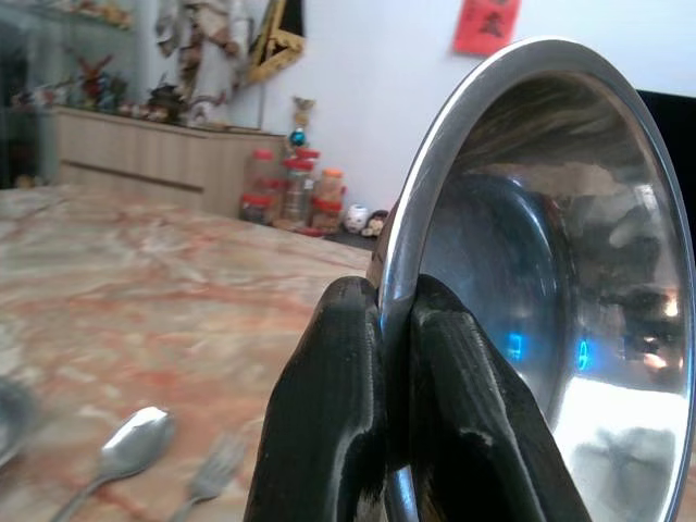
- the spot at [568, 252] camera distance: 17.9cm
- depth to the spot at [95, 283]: 55.4cm
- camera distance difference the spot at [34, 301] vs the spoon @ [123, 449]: 18.1cm
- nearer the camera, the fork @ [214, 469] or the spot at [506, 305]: The spot at [506, 305]
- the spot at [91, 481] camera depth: 27.7cm
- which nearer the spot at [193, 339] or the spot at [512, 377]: The spot at [512, 377]
